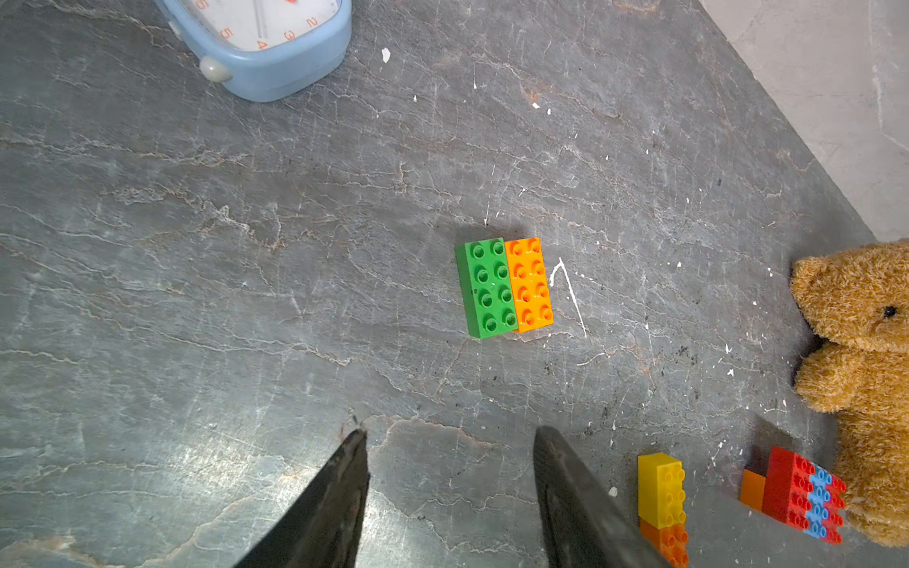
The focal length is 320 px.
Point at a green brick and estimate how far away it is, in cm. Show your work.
Location: (481, 259)
Edges: (462, 292), (510, 284)
Apparent span = sqrt((510 - 462)^2 + (292 - 284)^2) = 49 px
Physical span: about 3.5 cm
Distance from the camera = focal length * physical span / apparent span = 320 * 3.5 / 49 = 22.9 cm
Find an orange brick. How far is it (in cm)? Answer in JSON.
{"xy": [667, 539], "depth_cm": 26.6}
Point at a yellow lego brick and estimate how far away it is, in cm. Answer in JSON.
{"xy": [661, 474], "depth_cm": 27.2}
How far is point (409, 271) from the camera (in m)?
0.225
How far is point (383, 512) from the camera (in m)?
0.206
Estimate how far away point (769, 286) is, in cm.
38.6
